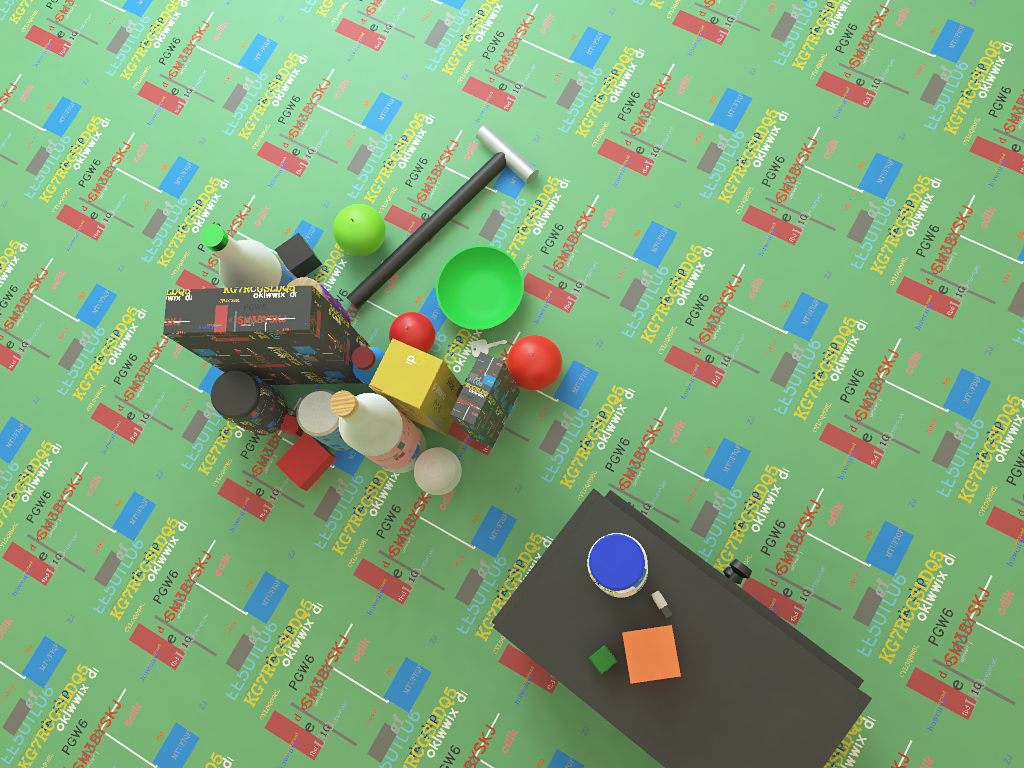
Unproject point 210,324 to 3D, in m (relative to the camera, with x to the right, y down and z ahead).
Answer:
(-0.373, -0.074, 1.342)

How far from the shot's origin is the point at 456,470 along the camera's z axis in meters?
1.499

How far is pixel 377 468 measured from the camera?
5.133 ft

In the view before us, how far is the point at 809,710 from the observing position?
1166 mm

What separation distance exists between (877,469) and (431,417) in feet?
2.000

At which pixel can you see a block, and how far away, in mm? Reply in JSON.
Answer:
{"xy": [298, 256], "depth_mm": 1609}

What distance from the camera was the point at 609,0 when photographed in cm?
169.0

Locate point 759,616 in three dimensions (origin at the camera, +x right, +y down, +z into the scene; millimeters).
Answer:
(273, 256, 1195)

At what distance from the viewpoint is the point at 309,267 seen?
1632 millimetres

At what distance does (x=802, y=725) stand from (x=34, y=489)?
3.756 feet

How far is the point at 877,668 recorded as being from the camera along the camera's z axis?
1417 mm

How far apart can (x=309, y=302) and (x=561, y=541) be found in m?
0.424

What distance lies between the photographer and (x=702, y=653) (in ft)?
3.915

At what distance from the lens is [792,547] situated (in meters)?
1.466

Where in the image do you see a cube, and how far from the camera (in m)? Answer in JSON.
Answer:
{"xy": [651, 654], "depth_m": 1.149}

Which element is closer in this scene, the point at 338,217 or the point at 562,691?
the point at 562,691

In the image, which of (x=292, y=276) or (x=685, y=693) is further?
(x=292, y=276)

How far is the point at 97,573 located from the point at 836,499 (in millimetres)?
1058

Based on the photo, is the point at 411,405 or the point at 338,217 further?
the point at 338,217
